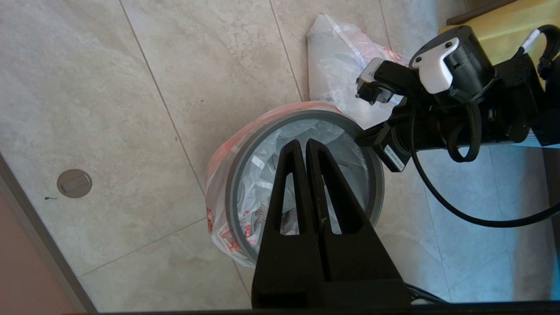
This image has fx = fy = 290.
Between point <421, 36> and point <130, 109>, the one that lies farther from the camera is point <421, 36>.
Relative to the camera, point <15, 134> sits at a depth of 548 mm.
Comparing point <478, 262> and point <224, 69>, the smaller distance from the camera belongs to point <224, 69>.
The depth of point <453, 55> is 248 mm.
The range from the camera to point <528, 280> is 1130 mm.
